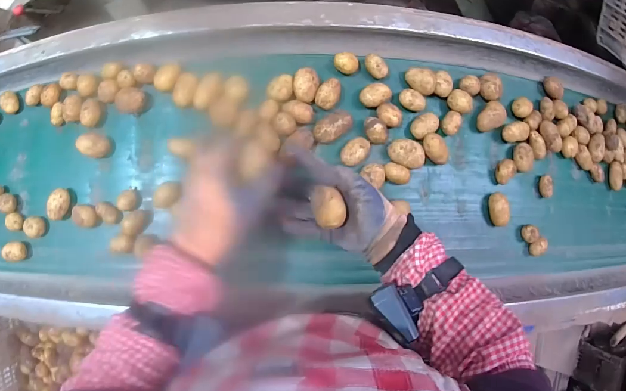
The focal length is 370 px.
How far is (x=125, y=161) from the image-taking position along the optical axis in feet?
1.727

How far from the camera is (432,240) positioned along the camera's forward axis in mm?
417

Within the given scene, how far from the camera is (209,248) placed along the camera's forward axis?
1.220 feet

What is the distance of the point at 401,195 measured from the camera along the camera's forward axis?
555 millimetres

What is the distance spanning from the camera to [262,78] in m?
0.525

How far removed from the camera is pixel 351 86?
21.43 inches

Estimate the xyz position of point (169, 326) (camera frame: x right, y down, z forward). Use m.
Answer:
(-0.139, 0.130, 0.327)

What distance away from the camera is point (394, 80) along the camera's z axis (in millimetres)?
541

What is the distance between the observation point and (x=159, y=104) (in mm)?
536

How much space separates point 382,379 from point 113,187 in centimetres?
48.9

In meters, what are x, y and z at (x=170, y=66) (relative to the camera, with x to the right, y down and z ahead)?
(-0.209, -0.203, 0.510)

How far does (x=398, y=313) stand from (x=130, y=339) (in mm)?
278

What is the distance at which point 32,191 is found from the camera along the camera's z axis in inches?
19.87

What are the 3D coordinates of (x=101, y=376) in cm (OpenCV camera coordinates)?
(-19.5, 17.3, 27.6)
